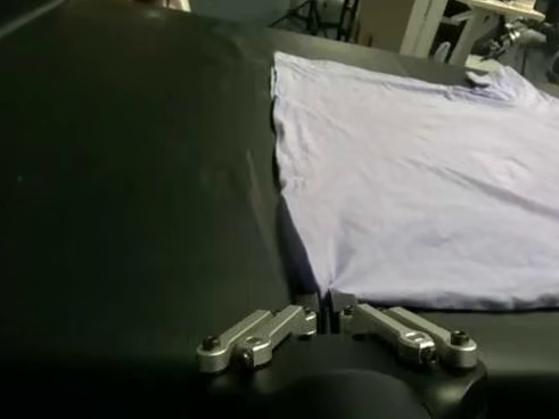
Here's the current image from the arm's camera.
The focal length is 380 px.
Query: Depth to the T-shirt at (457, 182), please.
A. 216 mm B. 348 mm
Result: B
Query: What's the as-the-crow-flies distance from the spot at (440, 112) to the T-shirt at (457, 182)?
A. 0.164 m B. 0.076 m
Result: A
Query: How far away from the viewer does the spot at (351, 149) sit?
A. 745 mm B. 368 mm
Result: B
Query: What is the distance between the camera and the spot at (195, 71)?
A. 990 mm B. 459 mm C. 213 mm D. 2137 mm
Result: B
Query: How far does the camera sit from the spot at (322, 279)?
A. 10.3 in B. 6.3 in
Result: A
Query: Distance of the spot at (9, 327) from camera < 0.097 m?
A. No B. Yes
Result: A
